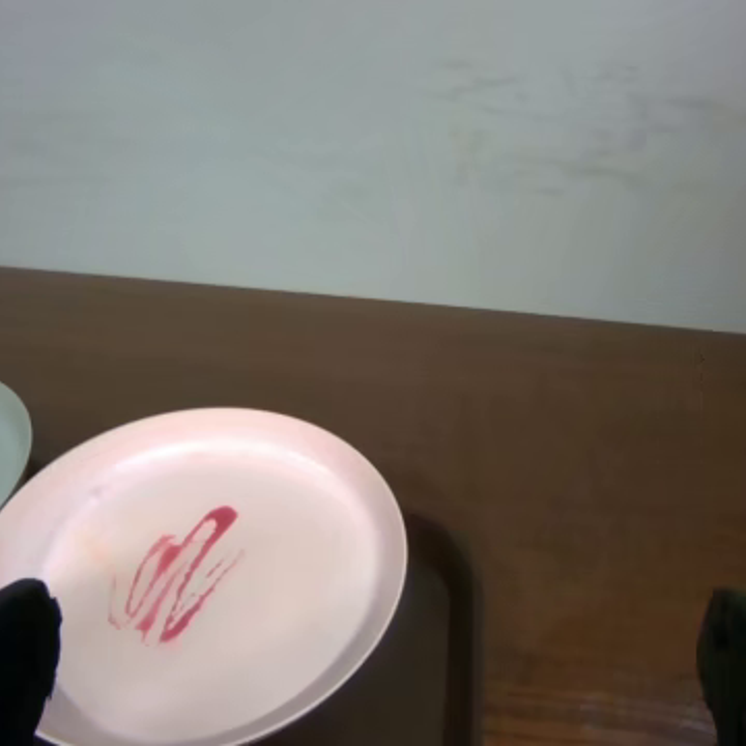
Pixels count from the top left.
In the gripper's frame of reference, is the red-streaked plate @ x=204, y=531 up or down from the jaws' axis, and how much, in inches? You'd move 5.5 in down.
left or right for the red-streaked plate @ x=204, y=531 Hmm, left.
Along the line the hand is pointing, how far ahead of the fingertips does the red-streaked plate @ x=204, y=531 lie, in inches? Approximately 7.7 in.
